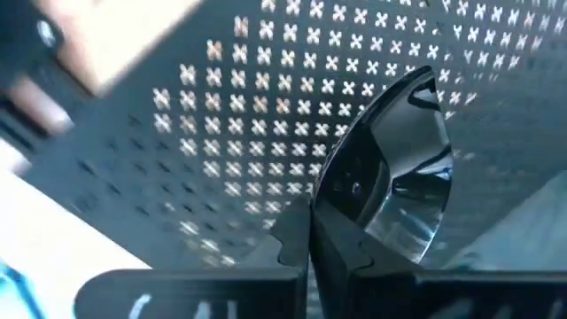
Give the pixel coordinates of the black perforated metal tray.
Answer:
(221, 133)

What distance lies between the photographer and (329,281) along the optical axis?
7.5cm

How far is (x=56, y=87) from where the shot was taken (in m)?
0.23

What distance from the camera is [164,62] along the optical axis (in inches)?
7.17

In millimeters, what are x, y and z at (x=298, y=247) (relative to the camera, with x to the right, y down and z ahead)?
(3, 20, 66)

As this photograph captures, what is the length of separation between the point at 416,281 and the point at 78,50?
0.999 ft

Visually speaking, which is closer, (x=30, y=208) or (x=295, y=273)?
(x=295, y=273)

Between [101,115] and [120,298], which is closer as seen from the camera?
[120,298]

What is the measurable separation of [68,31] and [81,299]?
286mm

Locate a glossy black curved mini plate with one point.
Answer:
(400, 168)

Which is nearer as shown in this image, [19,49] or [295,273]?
[295,273]

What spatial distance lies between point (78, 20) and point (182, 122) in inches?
5.80

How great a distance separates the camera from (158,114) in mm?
199

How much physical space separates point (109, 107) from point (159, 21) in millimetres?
96

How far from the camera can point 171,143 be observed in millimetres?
209

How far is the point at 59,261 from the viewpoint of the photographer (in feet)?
1.00

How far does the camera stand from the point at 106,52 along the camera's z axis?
252 mm

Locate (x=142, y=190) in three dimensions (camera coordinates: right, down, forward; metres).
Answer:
(-0.114, 0.022, 0.228)

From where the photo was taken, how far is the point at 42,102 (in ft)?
0.80
